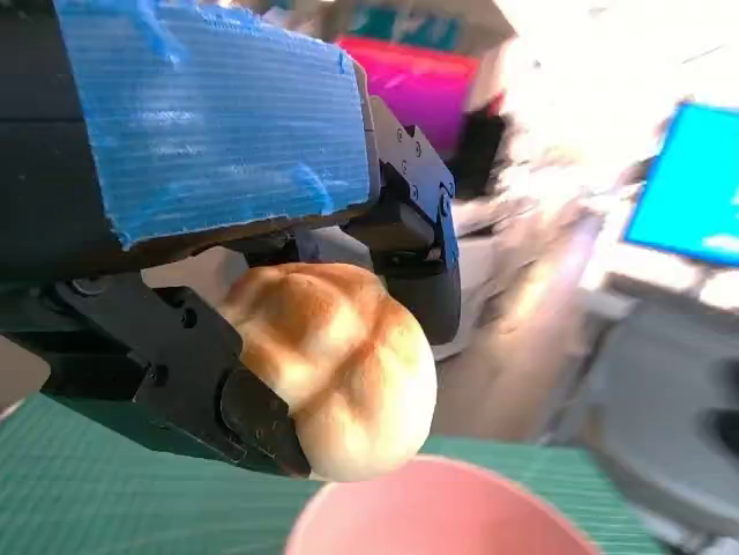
> please estimate depth for the bowl at x=439, y=513
1) 7 centimetres
2) 32 centimetres
3) 15 centimetres
4) 3 centimetres
2) 32 centimetres
> Which one is closer to the lens, the spot at x=509, y=365 or the spot at x=246, y=512, in this image?
1) the spot at x=509, y=365
2) the spot at x=246, y=512
2) the spot at x=246, y=512
> Not the pixel distance, the real one: how far is the spot at x=494, y=393 from the bowl at x=439, y=513?
1) 88 centimetres
2) 150 centimetres
2) 150 centimetres
> Depth estimate for the spot at x=494, y=393, please.
1) 173 centimetres
2) 115 centimetres
1) 173 centimetres
> Where along the depth axis is the spot at x=77, y=502, counting from the camera?
1) 60 centimetres
2) 32 centimetres
2) 32 centimetres
